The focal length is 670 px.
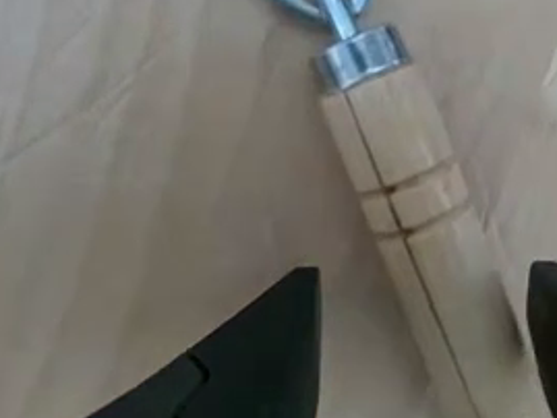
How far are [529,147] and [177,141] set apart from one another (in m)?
0.06

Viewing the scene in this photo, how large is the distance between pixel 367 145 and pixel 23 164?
0.05 m

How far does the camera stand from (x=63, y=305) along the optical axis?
0.11 m

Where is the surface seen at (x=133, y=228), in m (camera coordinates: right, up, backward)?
(-0.022, -0.003, -0.109)

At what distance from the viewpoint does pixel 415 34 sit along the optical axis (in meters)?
0.11

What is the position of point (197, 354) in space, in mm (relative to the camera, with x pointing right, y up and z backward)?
(-9, -16, -77)

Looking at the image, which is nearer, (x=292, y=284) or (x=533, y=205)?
(x=292, y=284)

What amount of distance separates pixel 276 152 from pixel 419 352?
4.5cm

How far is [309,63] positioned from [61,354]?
0.06 metres

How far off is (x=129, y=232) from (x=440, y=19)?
6.2 cm

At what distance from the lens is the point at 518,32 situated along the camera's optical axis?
11.4 centimetres

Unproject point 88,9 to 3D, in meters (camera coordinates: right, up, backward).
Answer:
(-0.028, 0.030, -0.103)

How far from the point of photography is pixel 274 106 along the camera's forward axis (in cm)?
10.9

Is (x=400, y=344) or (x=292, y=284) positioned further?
(x=400, y=344)

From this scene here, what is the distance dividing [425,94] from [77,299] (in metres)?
0.06

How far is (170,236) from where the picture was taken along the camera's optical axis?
0.361 feet

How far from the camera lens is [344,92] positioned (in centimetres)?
10.0

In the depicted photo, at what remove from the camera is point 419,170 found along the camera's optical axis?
0.326 ft

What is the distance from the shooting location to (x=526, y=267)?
121 mm

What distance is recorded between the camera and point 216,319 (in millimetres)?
113
